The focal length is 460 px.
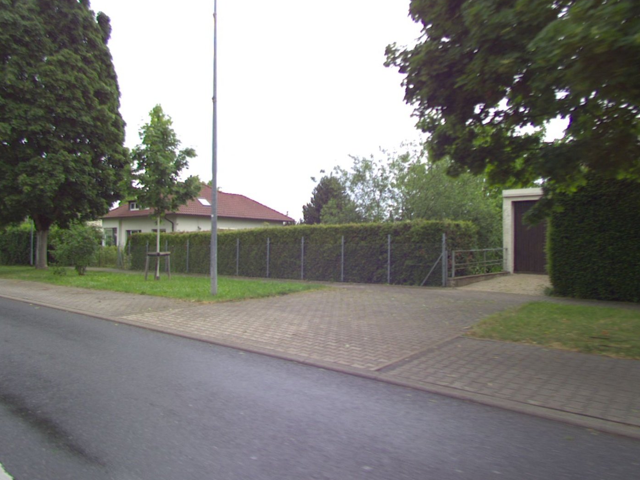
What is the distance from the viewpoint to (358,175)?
1804cm

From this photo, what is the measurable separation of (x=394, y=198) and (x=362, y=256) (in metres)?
4.25

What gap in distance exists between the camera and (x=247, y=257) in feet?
62.4

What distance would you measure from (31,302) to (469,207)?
14986 mm

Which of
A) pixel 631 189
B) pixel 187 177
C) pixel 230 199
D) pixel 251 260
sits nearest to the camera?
pixel 631 189

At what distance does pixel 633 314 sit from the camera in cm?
798

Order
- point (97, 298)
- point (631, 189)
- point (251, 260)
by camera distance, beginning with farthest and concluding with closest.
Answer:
point (251, 260)
point (97, 298)
point (631, 189)

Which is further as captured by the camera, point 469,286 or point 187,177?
point 187,177

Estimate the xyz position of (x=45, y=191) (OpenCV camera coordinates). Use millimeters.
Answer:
(-12051, -2080, 19619)

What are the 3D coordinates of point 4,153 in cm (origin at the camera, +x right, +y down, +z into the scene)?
(-1403, -374, 1977)

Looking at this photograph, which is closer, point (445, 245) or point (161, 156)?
point (445, 245)

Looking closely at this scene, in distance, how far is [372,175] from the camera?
17227mm

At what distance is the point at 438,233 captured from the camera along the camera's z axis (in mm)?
13545

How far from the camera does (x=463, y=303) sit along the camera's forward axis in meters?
10.1

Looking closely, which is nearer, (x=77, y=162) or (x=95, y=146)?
(x=77, y=162)

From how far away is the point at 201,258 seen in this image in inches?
832

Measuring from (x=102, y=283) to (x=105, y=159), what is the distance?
10.3 metres

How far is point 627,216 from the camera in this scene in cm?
1010

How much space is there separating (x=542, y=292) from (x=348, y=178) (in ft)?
32.7

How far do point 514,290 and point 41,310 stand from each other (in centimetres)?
1137

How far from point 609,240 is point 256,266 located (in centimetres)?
1219

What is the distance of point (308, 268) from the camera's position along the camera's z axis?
16818mm

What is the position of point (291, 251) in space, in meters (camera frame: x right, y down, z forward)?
(-1.07, 0.42, 17.43)
